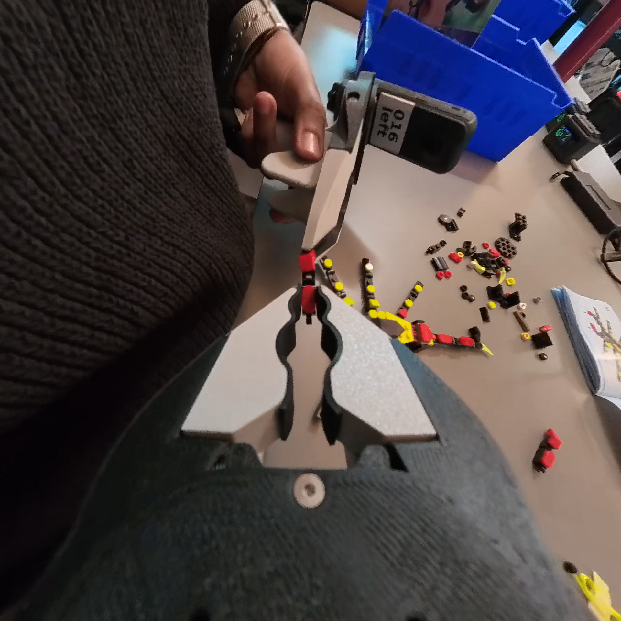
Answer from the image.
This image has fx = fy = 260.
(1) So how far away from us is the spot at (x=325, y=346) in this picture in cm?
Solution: 11 centimetres
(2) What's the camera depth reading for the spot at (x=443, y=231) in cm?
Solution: 33 centimetres
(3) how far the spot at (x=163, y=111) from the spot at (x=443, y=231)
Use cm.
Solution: 32 centimetres
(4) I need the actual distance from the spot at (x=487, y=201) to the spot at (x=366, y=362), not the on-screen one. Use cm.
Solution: 43 centimetres
